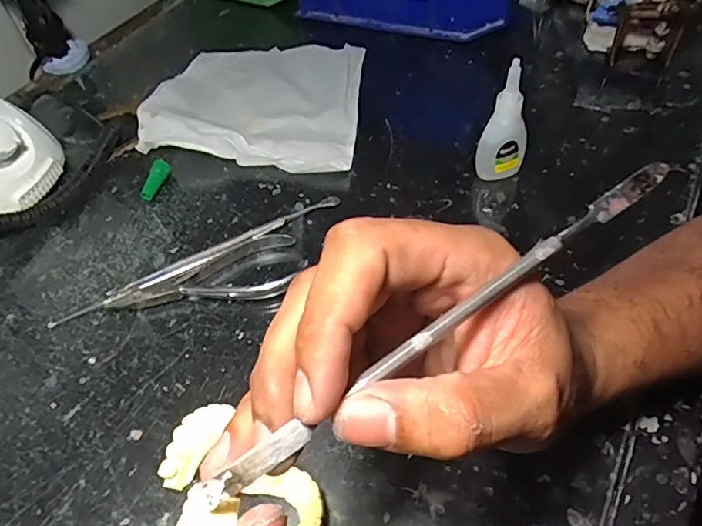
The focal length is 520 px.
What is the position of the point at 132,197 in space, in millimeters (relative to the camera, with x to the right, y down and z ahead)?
(-170, -50, 409)

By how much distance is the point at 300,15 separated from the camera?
555 mm

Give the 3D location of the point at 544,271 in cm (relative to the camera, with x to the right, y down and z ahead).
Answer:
(12.3, 0.6, 32.6)

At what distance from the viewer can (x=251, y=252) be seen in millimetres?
356

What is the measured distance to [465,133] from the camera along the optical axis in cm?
42.2

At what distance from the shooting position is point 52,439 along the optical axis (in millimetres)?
285

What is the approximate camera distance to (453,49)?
49.2 cm

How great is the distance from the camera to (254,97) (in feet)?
1.533

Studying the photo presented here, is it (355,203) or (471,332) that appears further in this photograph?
(355,203)

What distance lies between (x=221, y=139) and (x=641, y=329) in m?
0.327

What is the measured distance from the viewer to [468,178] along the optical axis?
386 mm

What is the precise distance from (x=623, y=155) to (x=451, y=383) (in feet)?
1.077

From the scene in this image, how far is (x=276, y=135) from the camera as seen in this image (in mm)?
428

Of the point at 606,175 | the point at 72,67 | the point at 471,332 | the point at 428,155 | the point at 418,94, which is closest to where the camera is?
the point at 471,332

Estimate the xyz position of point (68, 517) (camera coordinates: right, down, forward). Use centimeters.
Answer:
(-14.1, 12.8, 25.7)

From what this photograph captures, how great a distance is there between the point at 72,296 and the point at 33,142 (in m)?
0.134

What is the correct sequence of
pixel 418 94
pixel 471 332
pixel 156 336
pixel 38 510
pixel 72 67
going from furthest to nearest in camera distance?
pixel 72 67
pixel 418 94
pixel 156 336
pixel 38 510
pixel 471 332

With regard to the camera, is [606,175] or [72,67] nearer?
[606,175]

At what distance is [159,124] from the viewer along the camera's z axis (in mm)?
415

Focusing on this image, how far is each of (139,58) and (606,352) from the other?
0.531 metres

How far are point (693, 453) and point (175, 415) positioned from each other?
0.888 ft

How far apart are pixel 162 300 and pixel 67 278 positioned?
0.258 feet

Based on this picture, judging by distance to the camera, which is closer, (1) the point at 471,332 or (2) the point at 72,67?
(1) the point at 471,332
